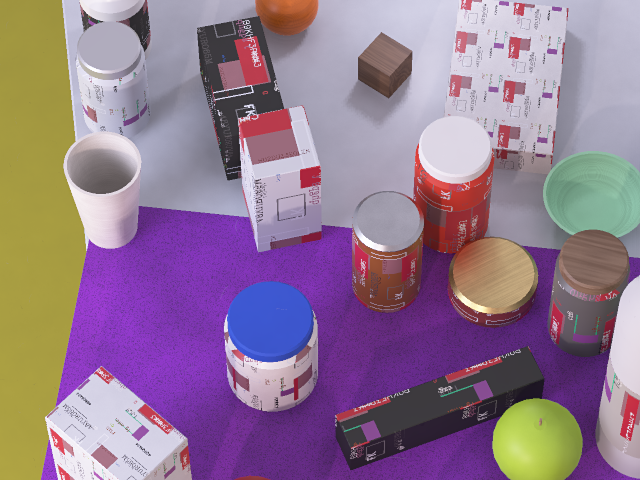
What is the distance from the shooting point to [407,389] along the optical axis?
2375 millimetres

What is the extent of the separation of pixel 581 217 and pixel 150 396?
0.457 meters

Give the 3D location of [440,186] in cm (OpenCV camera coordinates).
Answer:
(11.2, -5.0, 240.1)

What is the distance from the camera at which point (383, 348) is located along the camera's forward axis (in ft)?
8.039

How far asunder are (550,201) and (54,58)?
3.802 ft

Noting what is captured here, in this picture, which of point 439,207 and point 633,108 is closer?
point 439,207

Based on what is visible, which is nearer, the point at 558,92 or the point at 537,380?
the point at 537,380

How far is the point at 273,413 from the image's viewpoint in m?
2.415

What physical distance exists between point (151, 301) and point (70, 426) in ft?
0.888

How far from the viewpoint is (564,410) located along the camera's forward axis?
2.344m

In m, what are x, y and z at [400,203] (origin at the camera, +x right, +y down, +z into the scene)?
(0.074, -0.034, 2.390)

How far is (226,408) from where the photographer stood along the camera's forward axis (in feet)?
7.934

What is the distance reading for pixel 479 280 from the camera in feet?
8.031

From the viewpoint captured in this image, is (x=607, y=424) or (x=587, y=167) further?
(x=587, y=167)

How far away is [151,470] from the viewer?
7.256 ft

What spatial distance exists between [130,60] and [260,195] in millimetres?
191

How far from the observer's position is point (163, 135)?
257.8cm
